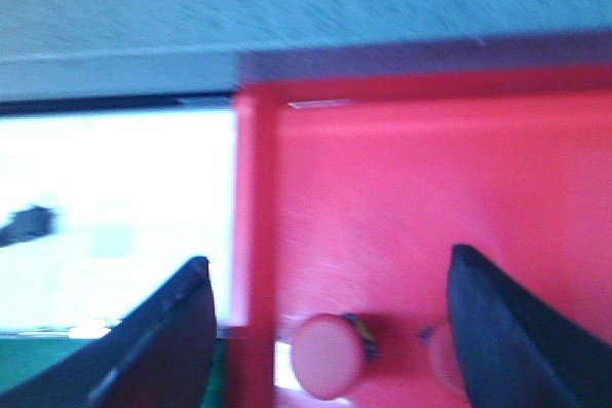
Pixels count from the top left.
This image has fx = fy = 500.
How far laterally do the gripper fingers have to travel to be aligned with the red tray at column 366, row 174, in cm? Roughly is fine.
2 to the right
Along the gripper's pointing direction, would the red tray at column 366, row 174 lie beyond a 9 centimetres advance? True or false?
true
